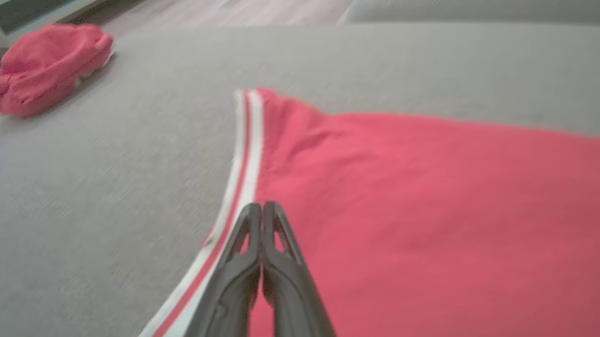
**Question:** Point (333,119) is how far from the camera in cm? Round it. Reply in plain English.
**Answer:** 20 centimetres, roughly.

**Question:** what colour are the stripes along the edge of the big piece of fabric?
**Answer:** white

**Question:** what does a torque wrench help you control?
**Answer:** how tightly a bolt is turned

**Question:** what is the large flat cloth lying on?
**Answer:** it's lying on a grey padded-looking surface.

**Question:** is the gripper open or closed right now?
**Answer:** the gripper is closed, with its tips together.

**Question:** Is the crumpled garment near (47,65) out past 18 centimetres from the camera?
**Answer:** Yes

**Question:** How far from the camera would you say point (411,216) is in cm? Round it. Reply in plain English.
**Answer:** Depth: 15 centimetres.

